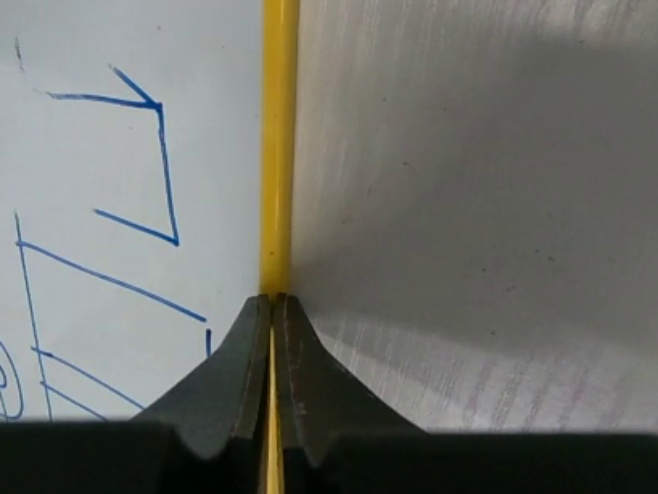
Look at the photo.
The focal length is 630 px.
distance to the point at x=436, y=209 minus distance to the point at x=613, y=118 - 21 millimeters
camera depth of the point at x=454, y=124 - 117 millimeters
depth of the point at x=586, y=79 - 104 millimeters
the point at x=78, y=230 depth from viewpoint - 177 millimeters
